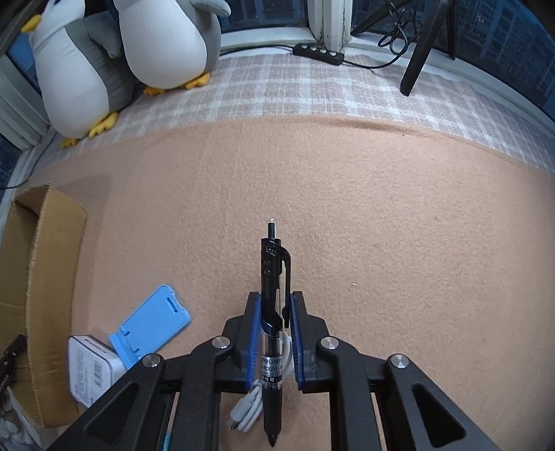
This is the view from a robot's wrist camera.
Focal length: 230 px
greater camera distance (the spot at pixel 189,227, the spot at pixel 245,333)	spot at pixel 189,227
greater camera distance (the spot at pixel 428,344, the spot at pixel 243,134)	spot at pixel 243,134
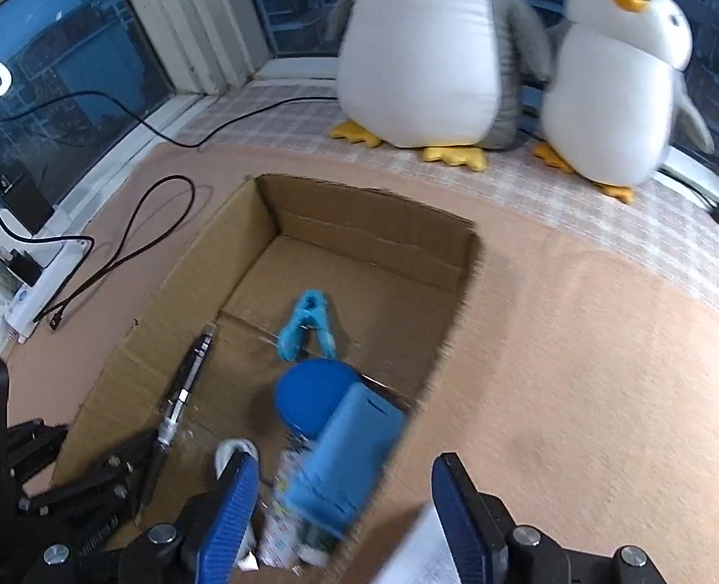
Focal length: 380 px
greater camera distance (the spot at pixel 342,467, the spot at pixel 213,545)	spot at pixel 342,467
greater camera distance (the spot at pixel 240,494, the spot at pixel 434,180)	spot at pixel 434,180
